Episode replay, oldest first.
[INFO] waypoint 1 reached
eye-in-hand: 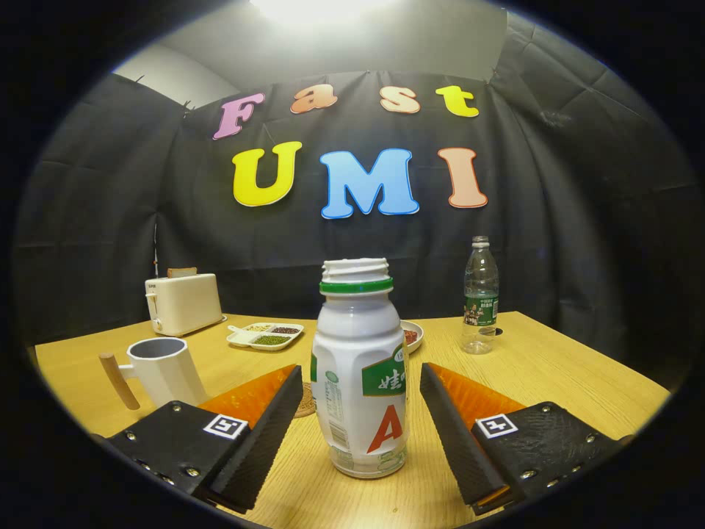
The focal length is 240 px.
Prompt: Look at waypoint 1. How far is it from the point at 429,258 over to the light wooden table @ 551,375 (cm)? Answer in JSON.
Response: {"value_cm": 62.8}

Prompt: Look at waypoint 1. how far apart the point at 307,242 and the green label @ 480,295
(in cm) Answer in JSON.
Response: {"value_cm": 69.1}

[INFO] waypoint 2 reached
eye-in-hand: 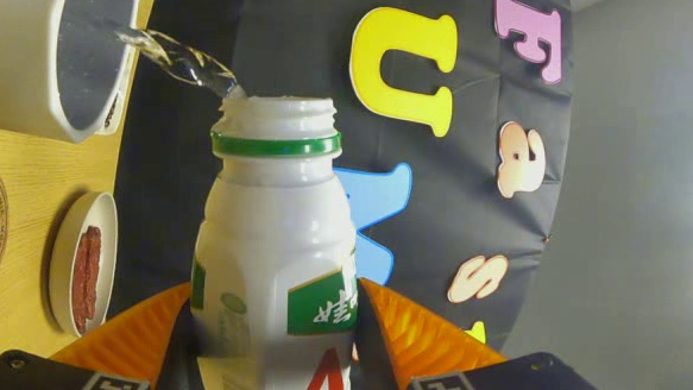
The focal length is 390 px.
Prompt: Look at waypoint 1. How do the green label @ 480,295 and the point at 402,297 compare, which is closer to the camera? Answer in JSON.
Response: {"value": "green label @ 480,295"}

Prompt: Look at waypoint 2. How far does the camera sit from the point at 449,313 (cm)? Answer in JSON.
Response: {"value_cm": 112.0}

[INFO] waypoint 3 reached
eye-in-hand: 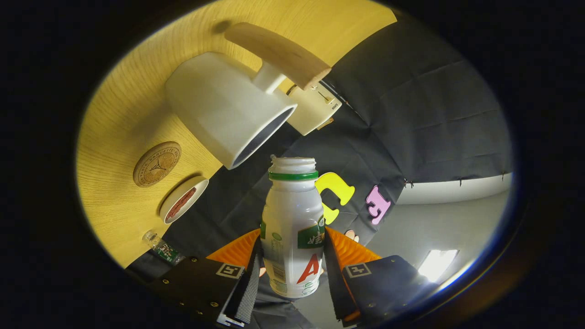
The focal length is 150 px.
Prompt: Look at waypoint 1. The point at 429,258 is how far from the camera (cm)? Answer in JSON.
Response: {"value_cm": 80.8}

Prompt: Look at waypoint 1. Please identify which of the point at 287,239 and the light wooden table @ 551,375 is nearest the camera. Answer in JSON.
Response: {"value": "light wooden table @ 551,375"}

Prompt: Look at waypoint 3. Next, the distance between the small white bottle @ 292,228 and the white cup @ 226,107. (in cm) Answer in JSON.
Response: {"value_cm": 10.6}

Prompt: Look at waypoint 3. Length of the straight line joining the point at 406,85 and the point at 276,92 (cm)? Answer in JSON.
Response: {"value_cm": 114.5}

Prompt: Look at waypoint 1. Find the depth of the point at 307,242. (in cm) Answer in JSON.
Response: {"value_cm": 90.1}

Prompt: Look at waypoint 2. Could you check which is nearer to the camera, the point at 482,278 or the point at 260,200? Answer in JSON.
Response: {"value": "point at 260,200"}

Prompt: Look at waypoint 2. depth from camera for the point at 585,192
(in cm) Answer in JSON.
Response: {"value_cm": 211.5}

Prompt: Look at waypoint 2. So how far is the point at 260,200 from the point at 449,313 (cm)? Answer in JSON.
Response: {"value_cm": 115.2}

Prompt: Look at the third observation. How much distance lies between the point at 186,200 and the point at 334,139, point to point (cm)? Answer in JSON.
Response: {"value_cm": 107.0}

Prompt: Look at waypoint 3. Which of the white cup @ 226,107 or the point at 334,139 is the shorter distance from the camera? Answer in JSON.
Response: {"value": "white cup @ 226,107"}

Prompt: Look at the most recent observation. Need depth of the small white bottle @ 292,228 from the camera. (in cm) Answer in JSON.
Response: {"value_cm": 9.9}

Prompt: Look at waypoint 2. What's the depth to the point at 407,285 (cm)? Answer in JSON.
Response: {"value_cm": 103.4}

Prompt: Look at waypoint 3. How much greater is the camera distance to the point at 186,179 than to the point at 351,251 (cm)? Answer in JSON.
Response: {"value_cm": 23.1}

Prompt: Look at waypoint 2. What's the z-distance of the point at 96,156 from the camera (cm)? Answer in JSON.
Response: {"value_cm": 42.4}

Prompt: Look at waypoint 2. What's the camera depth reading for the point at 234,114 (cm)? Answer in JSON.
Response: {"value_cm": 10.2}

